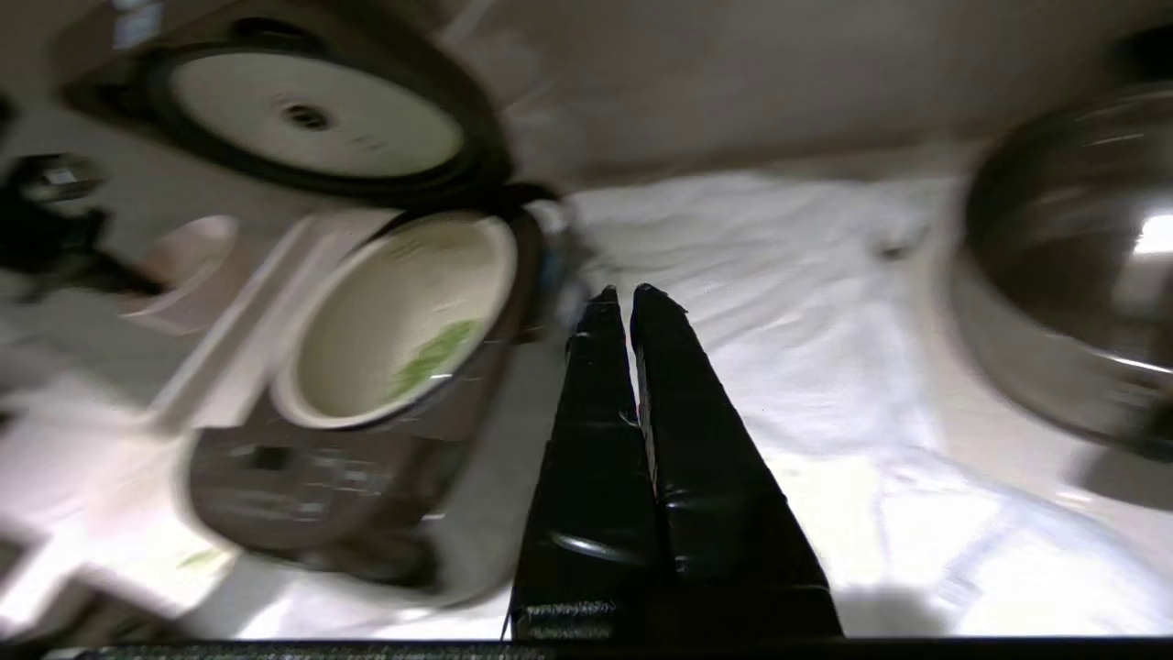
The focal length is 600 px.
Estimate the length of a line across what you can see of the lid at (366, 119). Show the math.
Real span ≈ 25.5 cm
Edge pixels: (171, 138), (490, 107)
Apparent span = √((490 - 171)² + (138 - 107)²) = 321 px
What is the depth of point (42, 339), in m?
0.721
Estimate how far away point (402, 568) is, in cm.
41.3
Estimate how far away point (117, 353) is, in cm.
78.8
